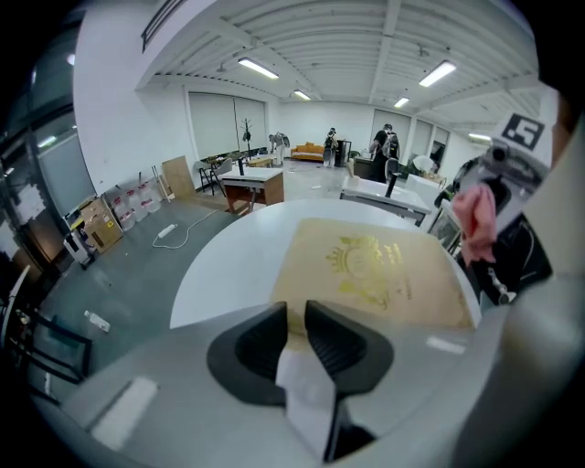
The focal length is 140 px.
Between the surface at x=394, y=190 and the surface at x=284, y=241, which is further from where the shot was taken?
The surface at x=394, y=190.
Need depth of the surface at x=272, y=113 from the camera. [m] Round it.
4.8 m.
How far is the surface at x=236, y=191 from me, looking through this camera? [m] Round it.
1.6 m.
